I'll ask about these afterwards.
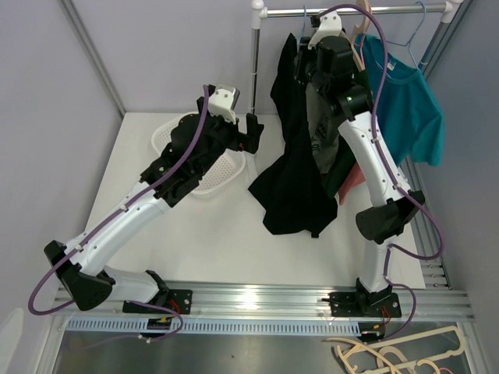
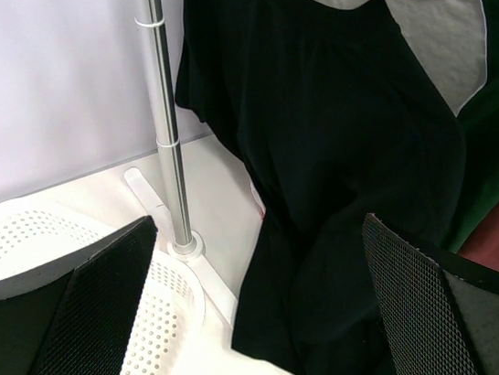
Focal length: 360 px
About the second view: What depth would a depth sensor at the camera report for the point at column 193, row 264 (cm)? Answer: 54.0 cm.
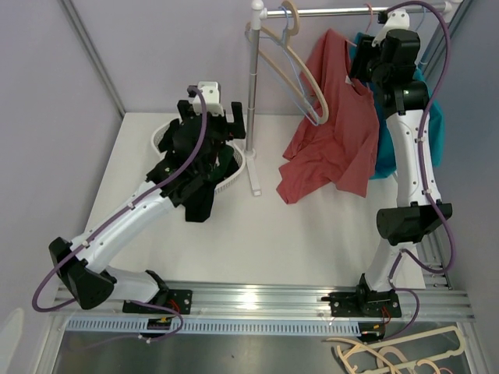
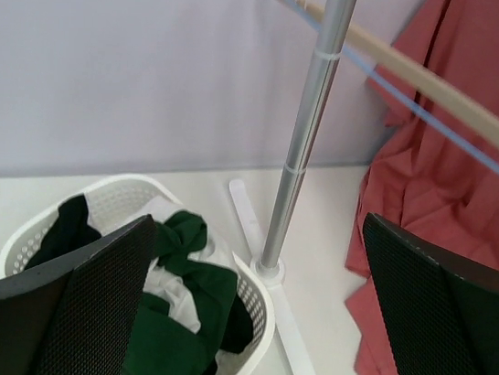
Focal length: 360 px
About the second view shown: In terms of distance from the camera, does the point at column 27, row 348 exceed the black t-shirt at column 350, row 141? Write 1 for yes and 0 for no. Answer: 0
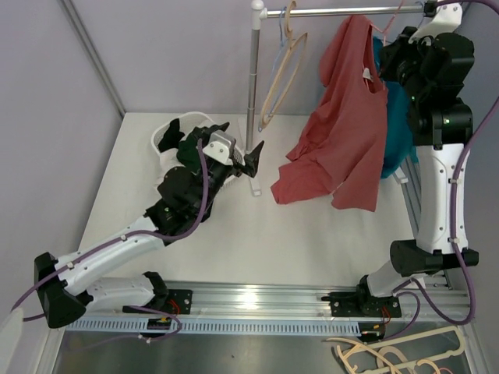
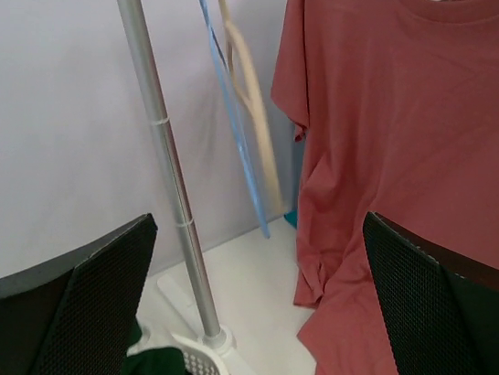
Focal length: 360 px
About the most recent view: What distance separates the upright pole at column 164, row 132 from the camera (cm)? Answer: 36.0 cm.
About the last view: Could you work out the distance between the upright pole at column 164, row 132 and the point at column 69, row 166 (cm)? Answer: 29.1 cm.
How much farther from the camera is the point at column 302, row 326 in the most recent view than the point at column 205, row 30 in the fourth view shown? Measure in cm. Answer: 8.5 cm.
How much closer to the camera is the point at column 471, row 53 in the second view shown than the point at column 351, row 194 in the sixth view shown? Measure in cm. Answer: 27.5 cm.
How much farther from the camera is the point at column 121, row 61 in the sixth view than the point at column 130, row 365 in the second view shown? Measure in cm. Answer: 7.4 cm.
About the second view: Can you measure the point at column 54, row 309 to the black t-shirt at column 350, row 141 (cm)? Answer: 26.7 cm.
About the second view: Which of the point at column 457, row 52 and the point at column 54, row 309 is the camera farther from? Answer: The point at column 457, row 52.
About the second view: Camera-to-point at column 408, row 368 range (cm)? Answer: 10.4 cm.
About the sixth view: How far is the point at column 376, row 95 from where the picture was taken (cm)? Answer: 46.7 cm.
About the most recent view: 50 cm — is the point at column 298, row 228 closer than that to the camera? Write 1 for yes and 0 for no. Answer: 0
